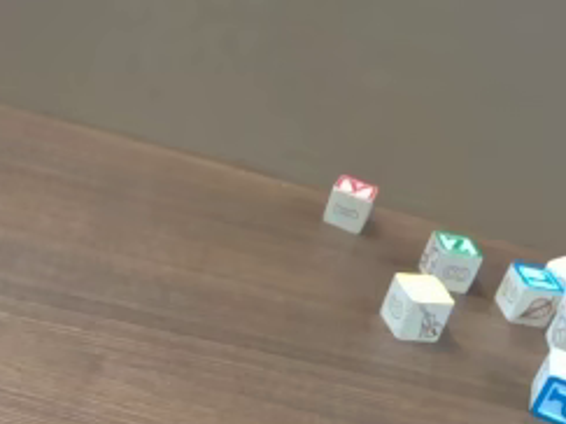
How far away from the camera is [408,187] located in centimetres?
63.8

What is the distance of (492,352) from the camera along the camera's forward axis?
0.48m

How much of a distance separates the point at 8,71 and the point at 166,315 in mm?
310

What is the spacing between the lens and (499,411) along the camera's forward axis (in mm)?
423

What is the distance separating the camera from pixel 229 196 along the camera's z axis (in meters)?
0.58

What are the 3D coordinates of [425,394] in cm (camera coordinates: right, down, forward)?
(7.9, 10.2, 41.8)

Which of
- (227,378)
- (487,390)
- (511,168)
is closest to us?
(227,378)

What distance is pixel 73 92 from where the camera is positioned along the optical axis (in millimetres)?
625

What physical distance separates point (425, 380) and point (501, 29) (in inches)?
11.31

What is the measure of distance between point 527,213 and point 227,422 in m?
0.38

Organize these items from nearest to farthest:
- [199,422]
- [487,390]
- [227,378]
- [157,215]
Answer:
[199,422], [227,378], [487,390], [157,215]

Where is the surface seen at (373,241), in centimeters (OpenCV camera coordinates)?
(6.8, 2.3, 57.6)

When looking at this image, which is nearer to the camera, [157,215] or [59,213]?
[59,213]

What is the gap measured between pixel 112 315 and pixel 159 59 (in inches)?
10.53

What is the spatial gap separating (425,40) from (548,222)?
187 millimetres

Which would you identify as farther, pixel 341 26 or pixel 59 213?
pixel 341 26

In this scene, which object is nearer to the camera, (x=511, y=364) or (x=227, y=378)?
(x=227, y=378)

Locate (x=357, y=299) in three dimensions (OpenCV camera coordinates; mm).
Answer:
(48, 58, 494)

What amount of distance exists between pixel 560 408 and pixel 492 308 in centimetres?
11.5

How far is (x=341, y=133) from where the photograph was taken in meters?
0.62

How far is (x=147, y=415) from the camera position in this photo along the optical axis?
34.6cm

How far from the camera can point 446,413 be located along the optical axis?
407 millimetres

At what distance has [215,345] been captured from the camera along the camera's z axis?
409 millimetres
